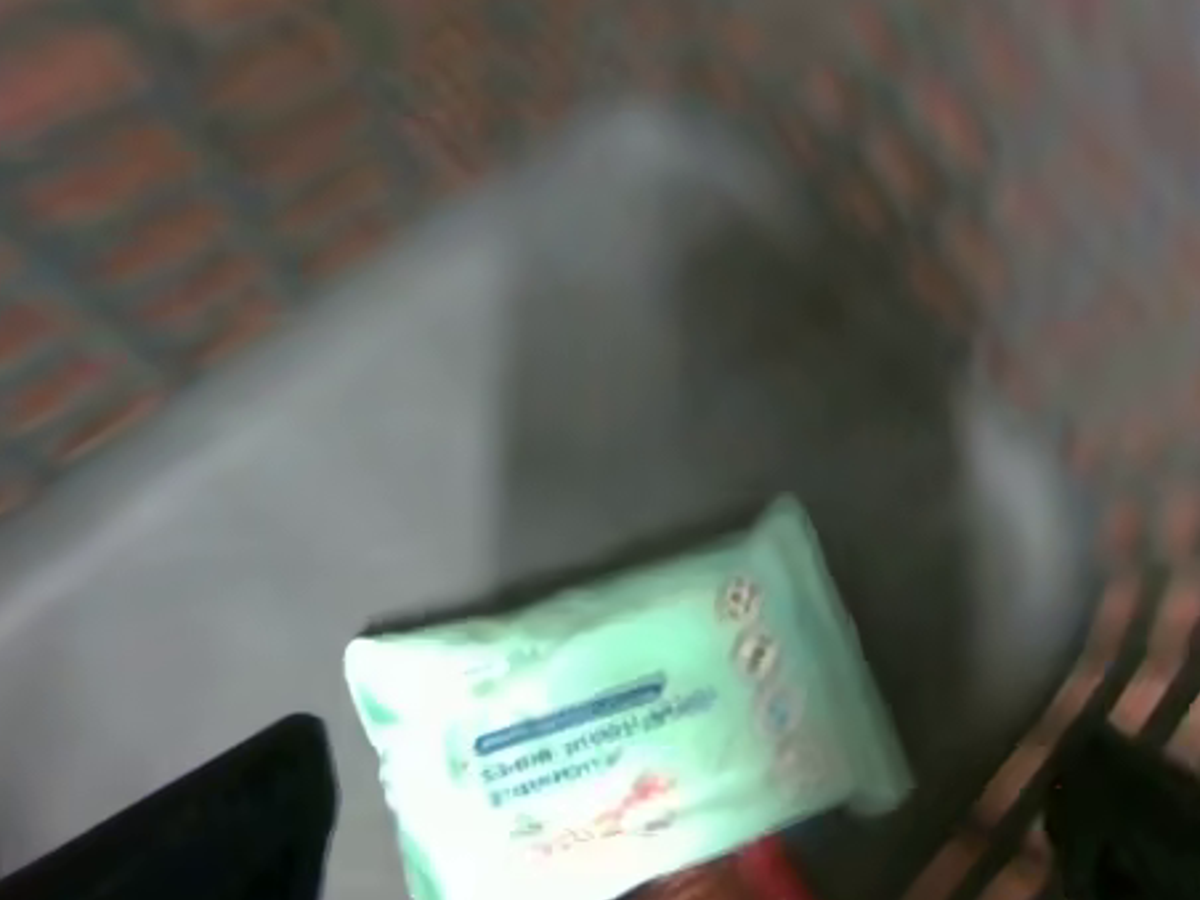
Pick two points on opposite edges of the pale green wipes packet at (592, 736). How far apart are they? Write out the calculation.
True size ≈ 13.2 cm
Endpoints: (387, 804), (857, 650)
Apparent size = √((857 − 387)² + (804 − 650)²) = 495 px
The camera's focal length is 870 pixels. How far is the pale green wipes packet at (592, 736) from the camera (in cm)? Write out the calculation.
Depth = focal length × true size / apparent size = 870 × 13.2 / 495 = 23.2 cm
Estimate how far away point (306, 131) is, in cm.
18.2
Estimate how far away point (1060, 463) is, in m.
0.274
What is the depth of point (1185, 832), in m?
0.069
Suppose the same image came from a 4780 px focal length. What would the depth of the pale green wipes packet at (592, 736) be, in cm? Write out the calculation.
Depth = focal length × true size / apparent size = 4780 × 13.2 / 495 = 127.5 cm
